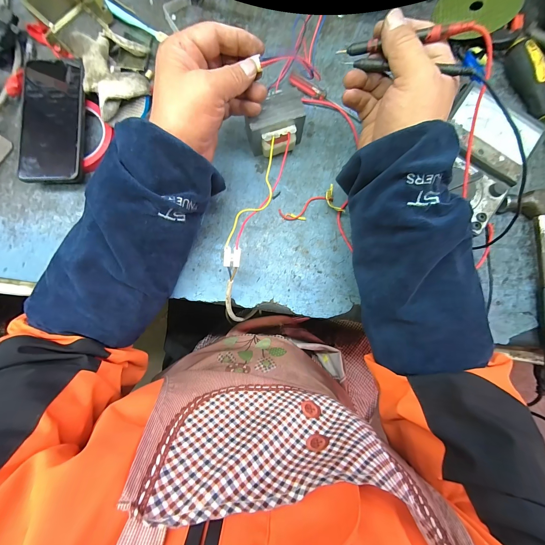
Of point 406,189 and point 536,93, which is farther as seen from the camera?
point 536,93

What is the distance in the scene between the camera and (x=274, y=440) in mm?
187

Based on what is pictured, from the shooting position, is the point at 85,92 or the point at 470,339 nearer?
the point at 470,339

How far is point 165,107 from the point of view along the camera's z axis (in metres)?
0.22

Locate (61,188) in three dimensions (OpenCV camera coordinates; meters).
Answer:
(-0.278, -0.111, 0.333)

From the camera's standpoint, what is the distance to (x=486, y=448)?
0.650 feet

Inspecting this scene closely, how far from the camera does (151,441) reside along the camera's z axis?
6.80 inches

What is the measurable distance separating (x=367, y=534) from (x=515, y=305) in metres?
0.33

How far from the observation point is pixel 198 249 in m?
0.33

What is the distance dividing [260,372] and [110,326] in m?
0.19

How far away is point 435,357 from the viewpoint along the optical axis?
0.24 metres

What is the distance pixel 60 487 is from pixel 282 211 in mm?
306

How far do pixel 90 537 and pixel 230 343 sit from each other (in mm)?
279

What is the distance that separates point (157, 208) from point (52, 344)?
0.16 metres

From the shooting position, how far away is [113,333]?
0.26m

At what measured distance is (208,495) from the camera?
147 millimetres

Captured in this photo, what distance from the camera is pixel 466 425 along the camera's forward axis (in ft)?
0.69

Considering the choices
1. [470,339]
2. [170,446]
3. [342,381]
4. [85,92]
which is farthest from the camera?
[342,381]

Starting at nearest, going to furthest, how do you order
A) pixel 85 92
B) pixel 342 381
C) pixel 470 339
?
pixel 470 339 < pixel 85 92 < pixel 342 381

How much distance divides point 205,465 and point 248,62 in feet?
1.11

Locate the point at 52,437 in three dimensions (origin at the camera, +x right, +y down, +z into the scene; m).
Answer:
(-0.151, 0.113, 0.173)

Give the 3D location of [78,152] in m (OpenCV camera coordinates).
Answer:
(-0.242, -0.149, 0.315)
